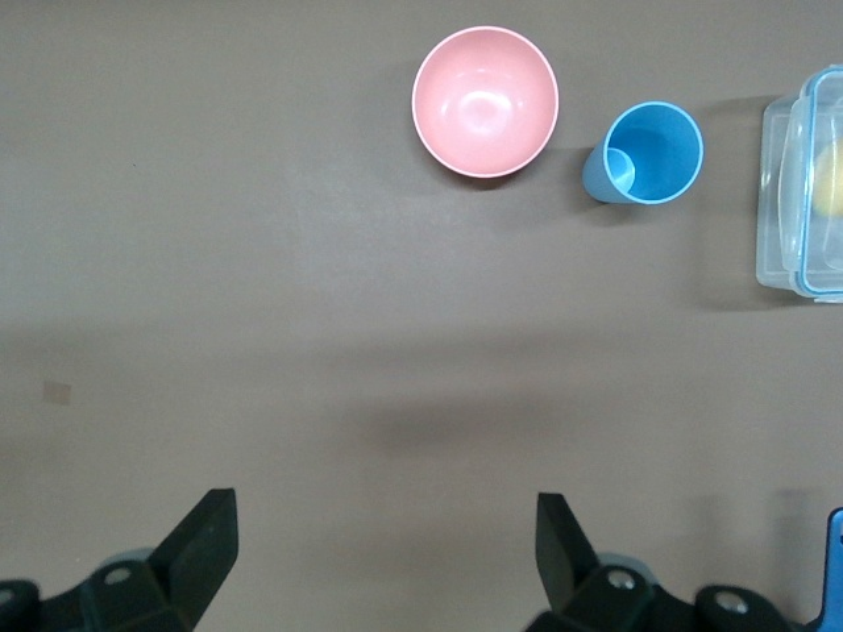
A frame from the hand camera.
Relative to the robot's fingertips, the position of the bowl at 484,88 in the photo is higher.
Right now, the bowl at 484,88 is 444 mm from the gripper tips.
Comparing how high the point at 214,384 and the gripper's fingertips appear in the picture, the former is higher.
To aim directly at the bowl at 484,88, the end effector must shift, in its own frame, up.
